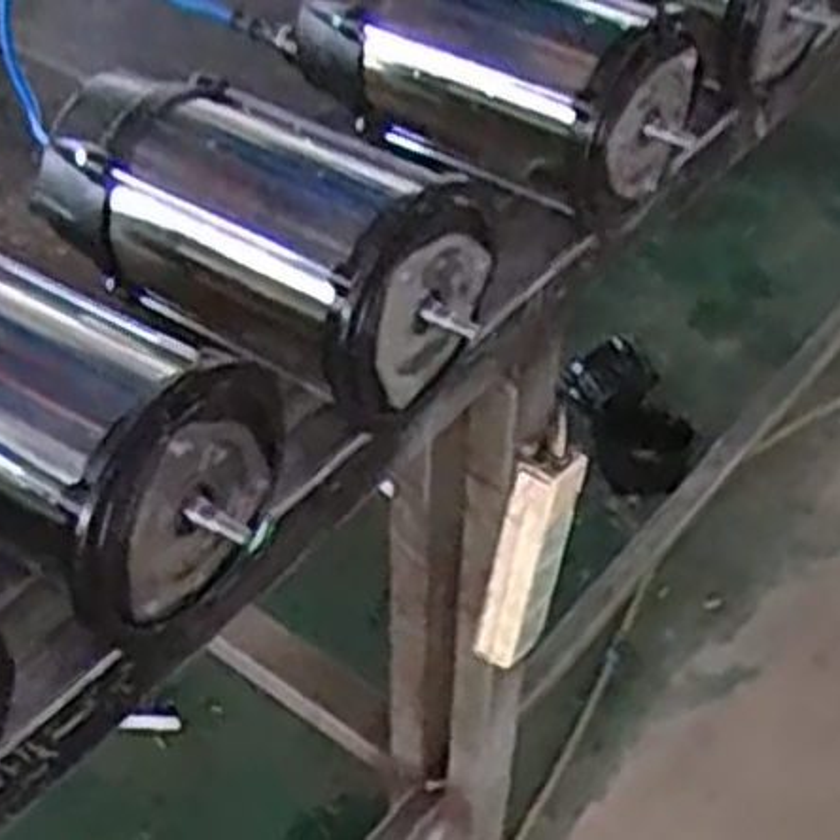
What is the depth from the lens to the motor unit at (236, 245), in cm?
77.5
